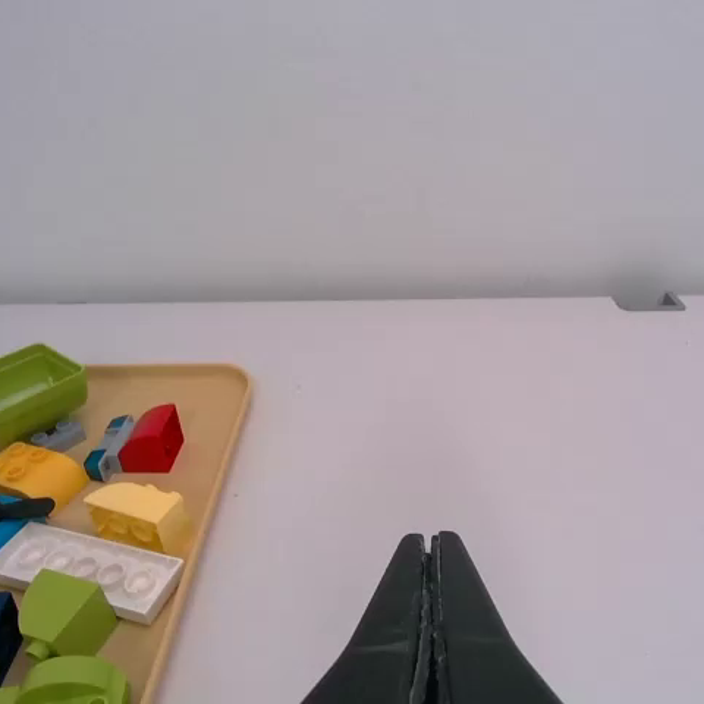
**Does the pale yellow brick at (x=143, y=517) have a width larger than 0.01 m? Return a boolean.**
true

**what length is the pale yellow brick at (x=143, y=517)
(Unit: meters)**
roughly 0.053 m

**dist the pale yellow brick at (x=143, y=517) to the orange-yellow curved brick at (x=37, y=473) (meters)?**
roughly 0.093 m

